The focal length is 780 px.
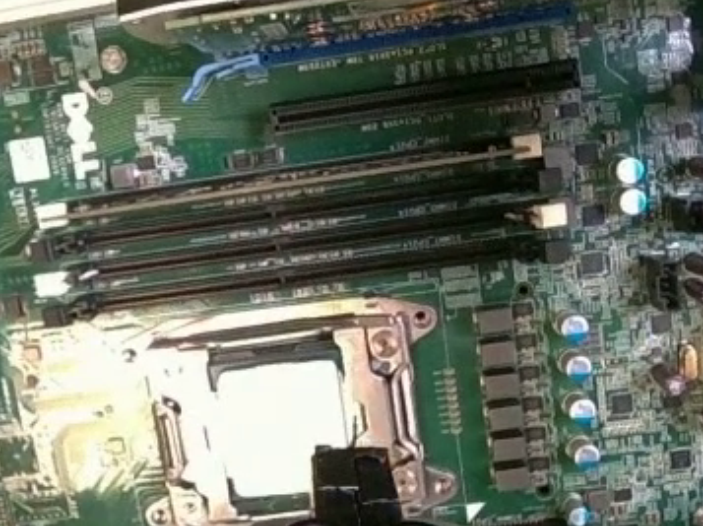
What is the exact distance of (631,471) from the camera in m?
0.255

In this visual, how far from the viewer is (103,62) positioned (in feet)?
0.751

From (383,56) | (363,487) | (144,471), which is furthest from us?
(144,471)

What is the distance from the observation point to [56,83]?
23.1 cm

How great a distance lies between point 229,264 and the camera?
0.785ft

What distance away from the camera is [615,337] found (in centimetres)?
24.7

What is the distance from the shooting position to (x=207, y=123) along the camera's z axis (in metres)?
0.234

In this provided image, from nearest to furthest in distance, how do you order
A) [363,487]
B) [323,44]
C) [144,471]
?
1. [363,487]
2. [323,44]
3. [144,471]

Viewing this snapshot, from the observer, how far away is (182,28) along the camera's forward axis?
0.530 feet

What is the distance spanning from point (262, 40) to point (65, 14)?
0.220ft

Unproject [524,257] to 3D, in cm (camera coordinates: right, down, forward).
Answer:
(5.0, -0.2, 22.8)

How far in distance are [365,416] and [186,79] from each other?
0.117 meters

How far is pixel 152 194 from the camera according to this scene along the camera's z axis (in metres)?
0.232

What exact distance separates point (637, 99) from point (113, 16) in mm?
159

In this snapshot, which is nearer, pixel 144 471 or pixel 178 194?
pixel 178 194

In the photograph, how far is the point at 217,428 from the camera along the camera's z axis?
0.798ft

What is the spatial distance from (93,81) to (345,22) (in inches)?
3.52

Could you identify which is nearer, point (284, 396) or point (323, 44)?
point (323, 44)

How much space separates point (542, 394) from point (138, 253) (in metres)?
0.134

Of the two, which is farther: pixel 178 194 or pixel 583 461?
pixel 583 461

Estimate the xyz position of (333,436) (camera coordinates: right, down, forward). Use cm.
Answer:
(-0.6, 5.4, 24.4)

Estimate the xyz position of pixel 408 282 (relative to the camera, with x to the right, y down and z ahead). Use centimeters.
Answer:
(1.7, 0.6, 24.3)

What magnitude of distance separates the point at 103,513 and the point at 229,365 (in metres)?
0.070
